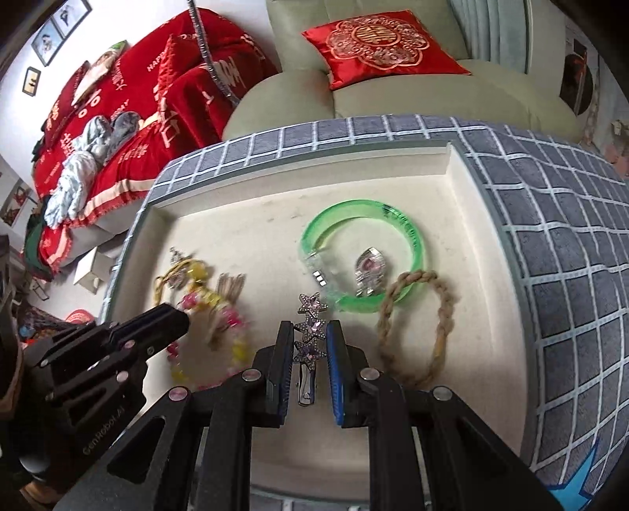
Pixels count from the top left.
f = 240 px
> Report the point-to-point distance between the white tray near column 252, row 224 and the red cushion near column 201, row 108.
Roughly 61.7 cm in a straight line.
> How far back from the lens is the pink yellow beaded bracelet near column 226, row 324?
Estimated at 15.3 cm.
